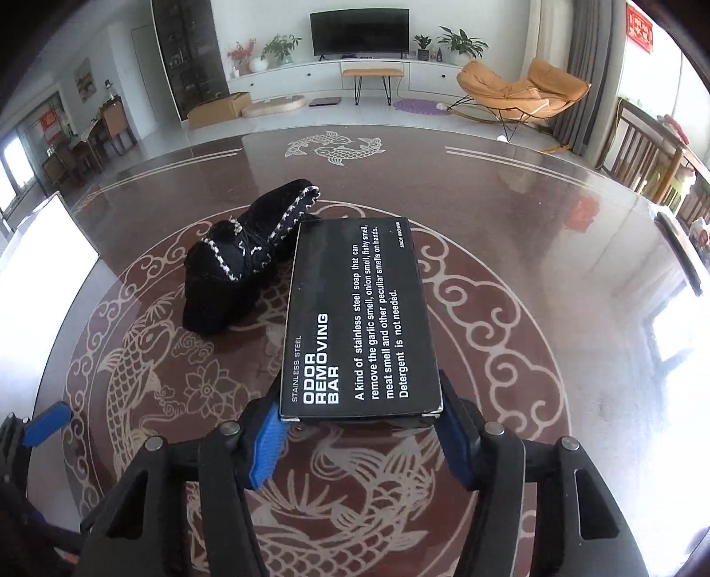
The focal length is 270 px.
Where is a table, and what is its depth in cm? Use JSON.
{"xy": [554, 222], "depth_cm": 19.7}
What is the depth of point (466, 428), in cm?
7.8
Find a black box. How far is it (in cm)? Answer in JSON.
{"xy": [357, 320], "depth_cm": 11.1}
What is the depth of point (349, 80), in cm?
180.3
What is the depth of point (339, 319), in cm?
11.1
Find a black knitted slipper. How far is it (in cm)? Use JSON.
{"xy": [248, 261], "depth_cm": 12.8}
